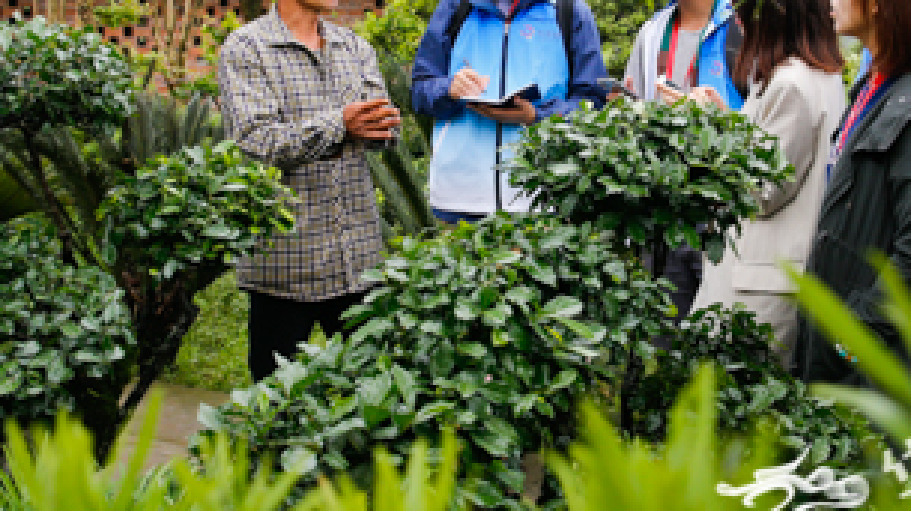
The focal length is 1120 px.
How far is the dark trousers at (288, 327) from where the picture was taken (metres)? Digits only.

3.05

